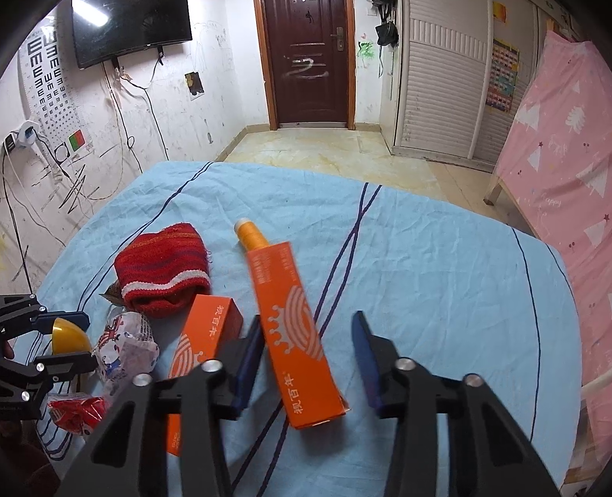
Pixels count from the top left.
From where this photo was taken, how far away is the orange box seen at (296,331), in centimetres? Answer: 10cm.
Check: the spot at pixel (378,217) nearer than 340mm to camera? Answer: Yes.
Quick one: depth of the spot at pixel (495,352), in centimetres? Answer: 11cm.
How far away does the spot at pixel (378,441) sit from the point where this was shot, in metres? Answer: 0.09m.
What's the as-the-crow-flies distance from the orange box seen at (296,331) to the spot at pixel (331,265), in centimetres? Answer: 7cm.
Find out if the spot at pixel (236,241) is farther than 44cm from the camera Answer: No.
